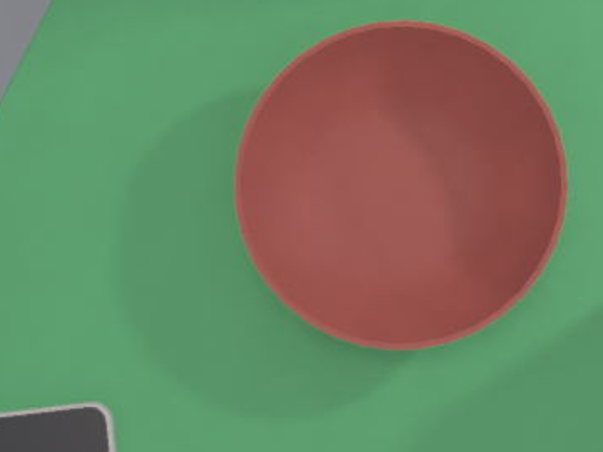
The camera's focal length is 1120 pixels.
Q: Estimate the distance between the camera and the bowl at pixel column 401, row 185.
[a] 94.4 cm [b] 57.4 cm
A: b
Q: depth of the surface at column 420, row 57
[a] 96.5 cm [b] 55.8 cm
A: b
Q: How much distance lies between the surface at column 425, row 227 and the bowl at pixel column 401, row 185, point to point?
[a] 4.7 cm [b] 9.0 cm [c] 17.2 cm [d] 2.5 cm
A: d
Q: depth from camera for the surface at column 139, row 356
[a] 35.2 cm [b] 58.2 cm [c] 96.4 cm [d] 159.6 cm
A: b
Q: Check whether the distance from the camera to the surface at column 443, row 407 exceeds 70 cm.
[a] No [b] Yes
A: a
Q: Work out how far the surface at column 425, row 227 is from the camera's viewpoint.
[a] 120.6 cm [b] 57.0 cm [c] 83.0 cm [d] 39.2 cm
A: b
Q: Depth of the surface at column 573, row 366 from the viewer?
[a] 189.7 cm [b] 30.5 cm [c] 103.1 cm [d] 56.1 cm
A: d
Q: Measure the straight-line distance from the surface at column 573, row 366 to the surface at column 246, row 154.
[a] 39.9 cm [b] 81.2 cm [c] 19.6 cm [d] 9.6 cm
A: c
